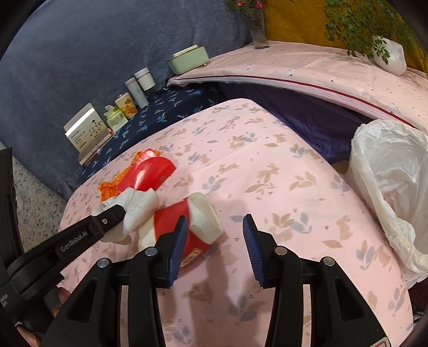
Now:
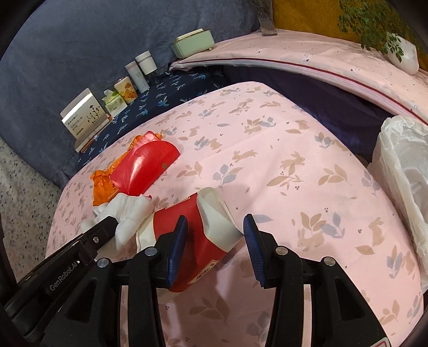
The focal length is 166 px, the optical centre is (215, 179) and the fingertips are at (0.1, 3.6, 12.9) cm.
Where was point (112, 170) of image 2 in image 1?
[117, 182]
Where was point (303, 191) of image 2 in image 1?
[275, 195]
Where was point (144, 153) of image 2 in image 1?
[145, 168]
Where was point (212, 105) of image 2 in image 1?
[204, 123]
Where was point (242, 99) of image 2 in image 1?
[230, 117]
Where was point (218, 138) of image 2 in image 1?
[208, 154]
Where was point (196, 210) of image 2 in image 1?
[186, 211]
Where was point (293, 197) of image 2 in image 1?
[267, 200]
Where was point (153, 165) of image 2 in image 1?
[153, 177]
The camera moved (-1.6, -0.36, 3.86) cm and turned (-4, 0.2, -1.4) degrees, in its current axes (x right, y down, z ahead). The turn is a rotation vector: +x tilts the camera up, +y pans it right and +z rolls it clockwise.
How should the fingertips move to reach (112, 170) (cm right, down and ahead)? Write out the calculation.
Same point in image 1: (117, 182)
Lens distortion: too large to triangulate
Depth ≈ 25.2 cm
Right of the camera ≈ -18.1 cm
Down from the camera ≈ -1.5 cm
From the fingertips = (right, down, depth) - fingertips = (-18.1, -1.5, 25.2) - (0.1, 3.6, 12.9) = (-18.2, -5.1, 12.3) cm
Would closing now pinch that exact spot? no
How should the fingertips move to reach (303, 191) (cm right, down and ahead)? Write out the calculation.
Same point in image 1: (275, 195)
Lens distortion: too large to triangulate
Depth ≈ 14.0 cm
Right of the camera ≈ 8.3 cm
Down from the camera ≈ 1.1 cm
From the fingertips = (right, down, depth) - fingertips = (8.3, 1.1, 14.0) - (0.1, 3.6, 12.9) = (8.2, -2.5, 1.1) cm
Would closing now pinch that exact spot? no
